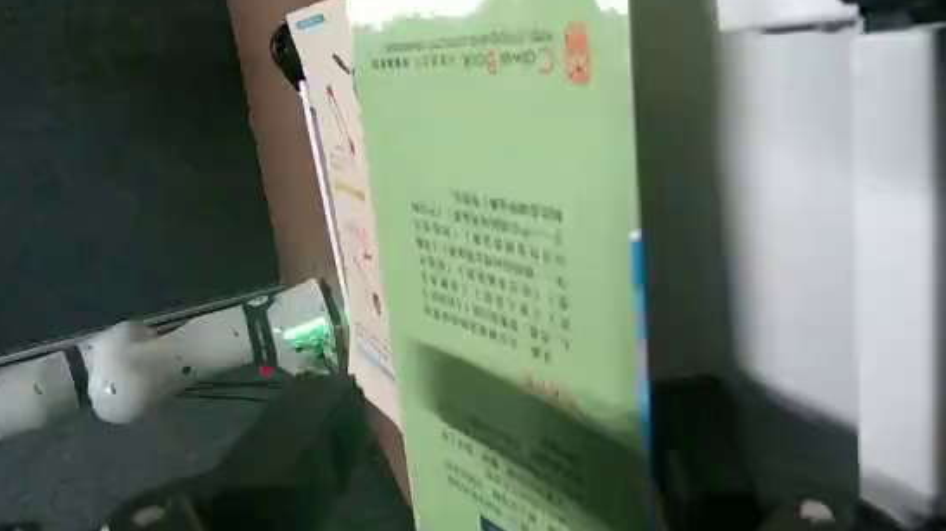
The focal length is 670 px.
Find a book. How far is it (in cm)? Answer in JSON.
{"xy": [320, 33], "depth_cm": 35.4}
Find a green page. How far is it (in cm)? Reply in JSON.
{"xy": [488, 7], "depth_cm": 13.3}
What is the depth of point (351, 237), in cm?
39.9
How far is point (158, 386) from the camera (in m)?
1.089
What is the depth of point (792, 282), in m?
0.126
